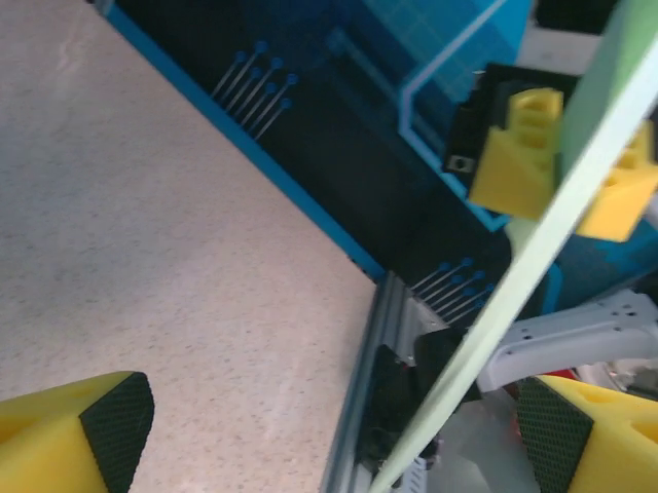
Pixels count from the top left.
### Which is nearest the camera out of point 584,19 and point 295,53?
point 584,19

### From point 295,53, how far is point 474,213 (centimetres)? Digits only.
41.9

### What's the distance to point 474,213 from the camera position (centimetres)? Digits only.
72.1

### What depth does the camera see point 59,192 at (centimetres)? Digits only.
40.0

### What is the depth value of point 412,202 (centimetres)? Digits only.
74.3

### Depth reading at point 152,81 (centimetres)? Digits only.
63.0

